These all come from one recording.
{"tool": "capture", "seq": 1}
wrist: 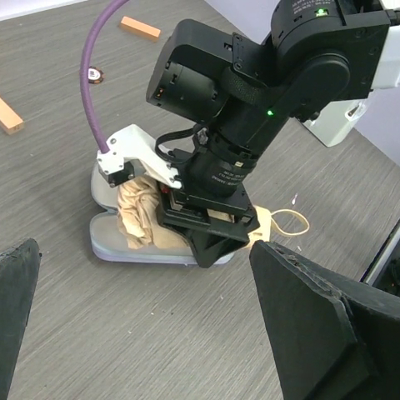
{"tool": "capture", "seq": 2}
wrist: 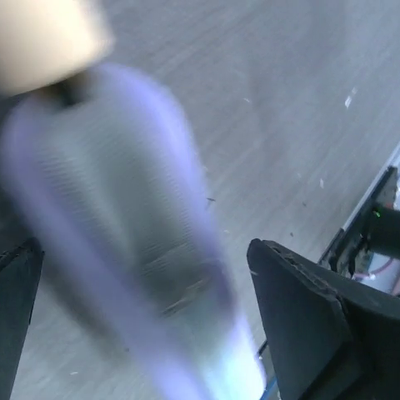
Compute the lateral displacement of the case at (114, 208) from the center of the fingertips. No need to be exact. Best guess: 1 centimetre to the left.
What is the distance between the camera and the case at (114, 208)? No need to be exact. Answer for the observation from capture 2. Somewhere near 12 centimetres.
